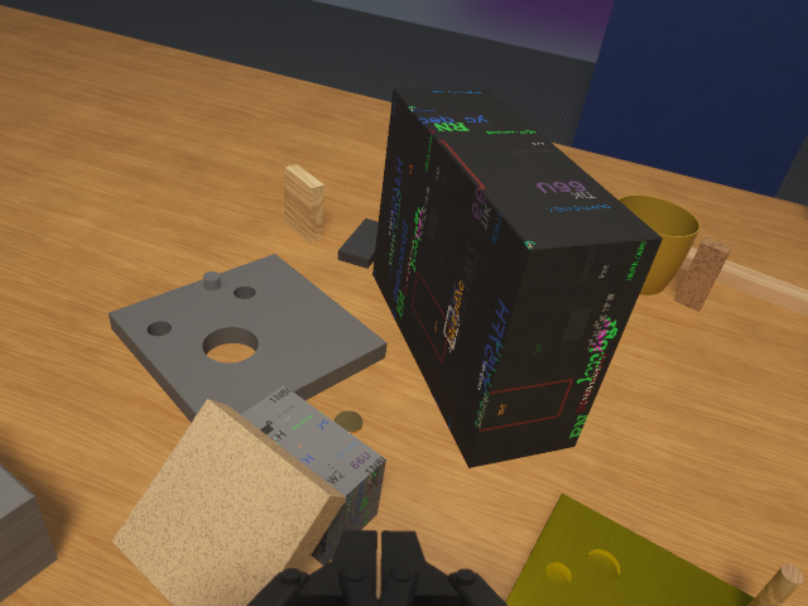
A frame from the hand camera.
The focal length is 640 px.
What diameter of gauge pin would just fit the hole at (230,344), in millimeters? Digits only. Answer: 36
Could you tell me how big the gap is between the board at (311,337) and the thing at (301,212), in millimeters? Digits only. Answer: 48
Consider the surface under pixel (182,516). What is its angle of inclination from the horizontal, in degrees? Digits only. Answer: 41
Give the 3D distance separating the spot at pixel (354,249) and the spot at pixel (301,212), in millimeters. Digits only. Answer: 58
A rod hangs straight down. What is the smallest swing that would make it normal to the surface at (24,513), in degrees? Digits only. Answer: 90
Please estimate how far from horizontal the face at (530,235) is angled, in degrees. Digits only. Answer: 1
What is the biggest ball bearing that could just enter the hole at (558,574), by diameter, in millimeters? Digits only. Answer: 13
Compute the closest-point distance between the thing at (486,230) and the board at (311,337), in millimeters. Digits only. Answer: 20
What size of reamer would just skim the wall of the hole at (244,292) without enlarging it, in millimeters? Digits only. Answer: 16
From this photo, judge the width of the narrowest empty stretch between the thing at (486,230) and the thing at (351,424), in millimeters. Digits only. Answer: 53
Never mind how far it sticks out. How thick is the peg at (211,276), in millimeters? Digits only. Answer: 12
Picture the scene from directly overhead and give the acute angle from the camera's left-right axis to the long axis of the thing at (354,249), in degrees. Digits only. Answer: 71
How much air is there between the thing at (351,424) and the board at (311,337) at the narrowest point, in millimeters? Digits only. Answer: 23
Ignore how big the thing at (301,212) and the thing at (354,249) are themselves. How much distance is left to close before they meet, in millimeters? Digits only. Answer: 25
